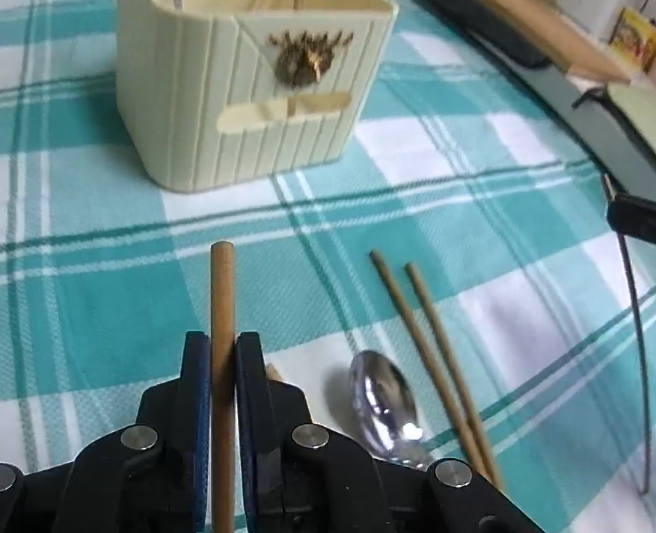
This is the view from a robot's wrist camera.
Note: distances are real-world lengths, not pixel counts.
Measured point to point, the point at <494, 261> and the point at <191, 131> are 23.2 centimeters apart.
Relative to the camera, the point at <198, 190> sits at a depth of 28.0 centimeters.
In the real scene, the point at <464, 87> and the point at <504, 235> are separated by 22.2 centimeters, point to point.
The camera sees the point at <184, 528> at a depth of 6.3 centimeters.
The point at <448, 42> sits 57.1 centimeters from the camera.
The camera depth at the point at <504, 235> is 35.4 centimeters.
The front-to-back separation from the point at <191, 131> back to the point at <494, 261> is 9.3 centimeters.
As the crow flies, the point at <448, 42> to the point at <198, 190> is 46.4 centimeters.
